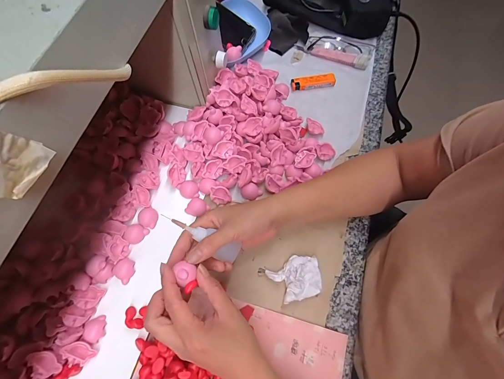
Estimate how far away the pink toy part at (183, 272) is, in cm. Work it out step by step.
Edge pixels: (183, 260), (183, 288)
Physical span ≈ 3.0 cm
Span in the image = 288 - 260 = 28 px
Focal length ≈ 260 px
Distance from the camera = focal length × physical span / span in the image = 260 × 3.0 / 28 = 27.9 cm
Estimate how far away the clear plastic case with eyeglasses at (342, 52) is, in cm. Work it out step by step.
Edge pixels: (308, 40), (371, 56)
Physical span ≈ 13.0 cm
Span in the image = √((371 - 308)² + (56 - 40)²) = 65 px
Distance from the camera = focal length × physical span / span in the image = 260 × 13.0 / 65 = 52.0 cm
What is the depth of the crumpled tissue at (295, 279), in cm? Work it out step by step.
Edge pixels: (271, 279), (315, 256)
Physical span ≈ 6.9 cm
Span in the image = √((315 - 271)² + (279 - 256)²) = 50 px
Distance from the camera = focal length × physical span / span in the image = 260 × 6.9 / 50 = 35.9 cm
